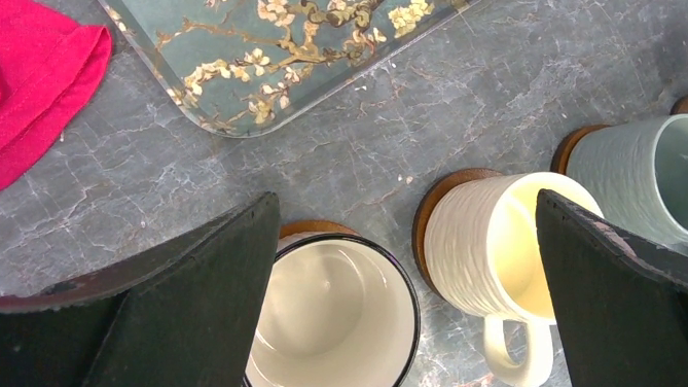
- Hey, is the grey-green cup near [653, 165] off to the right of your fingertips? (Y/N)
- Y.
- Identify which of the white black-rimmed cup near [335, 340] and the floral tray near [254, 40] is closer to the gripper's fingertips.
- The white black-rimmed cup.
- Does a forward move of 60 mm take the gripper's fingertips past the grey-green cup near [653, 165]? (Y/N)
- N.
